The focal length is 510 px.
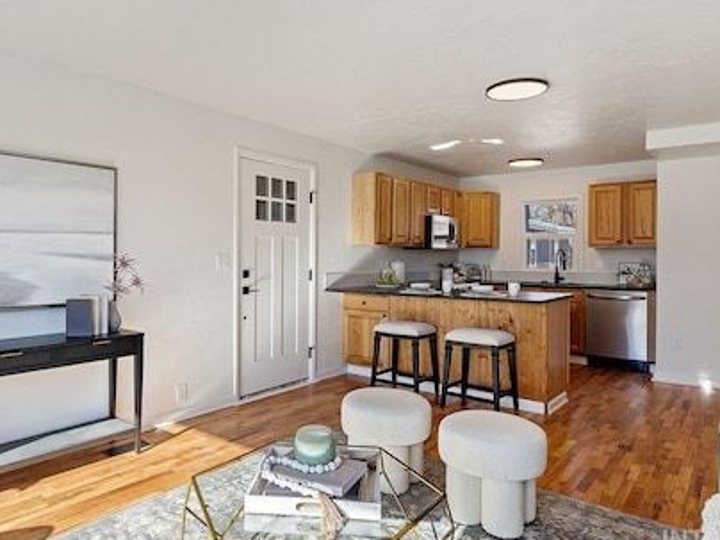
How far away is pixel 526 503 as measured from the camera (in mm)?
2492

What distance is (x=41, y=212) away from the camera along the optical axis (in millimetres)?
2907

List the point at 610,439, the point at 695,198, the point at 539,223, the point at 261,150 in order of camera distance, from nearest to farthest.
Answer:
the point at 610,439 < the point at 261,150 < the point at 695,198 < the point at 539,223

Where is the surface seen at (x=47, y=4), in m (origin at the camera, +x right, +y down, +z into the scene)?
(-1.47, -1.24, 2.25)

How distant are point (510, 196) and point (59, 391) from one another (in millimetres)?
6242

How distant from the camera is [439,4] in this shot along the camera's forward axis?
94.1 inches

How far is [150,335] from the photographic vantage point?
3.58 meters

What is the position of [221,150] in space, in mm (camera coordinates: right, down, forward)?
(-1134, -973, 4061)

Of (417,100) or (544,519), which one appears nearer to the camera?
(544,519)

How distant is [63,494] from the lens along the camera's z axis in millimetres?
2569

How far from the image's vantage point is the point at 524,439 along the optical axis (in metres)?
2.36

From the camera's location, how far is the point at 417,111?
4166 millimetres

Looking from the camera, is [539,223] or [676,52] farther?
[539,223]

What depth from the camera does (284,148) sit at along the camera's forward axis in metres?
4.66

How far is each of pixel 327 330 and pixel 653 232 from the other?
397 cm

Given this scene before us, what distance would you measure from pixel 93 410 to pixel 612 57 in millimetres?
3877

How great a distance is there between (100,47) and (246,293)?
7.33 ft

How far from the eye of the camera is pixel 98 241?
10.5 ft

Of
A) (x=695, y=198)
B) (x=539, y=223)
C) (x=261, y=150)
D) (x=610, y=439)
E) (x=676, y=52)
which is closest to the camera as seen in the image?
(x=676, y=52)

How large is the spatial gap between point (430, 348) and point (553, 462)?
1669 mm

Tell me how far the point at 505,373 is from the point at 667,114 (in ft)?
8.13

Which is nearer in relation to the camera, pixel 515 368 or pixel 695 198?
pixel 515 368

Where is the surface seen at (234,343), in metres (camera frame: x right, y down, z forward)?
(-1.07, 0.61, 4.25)
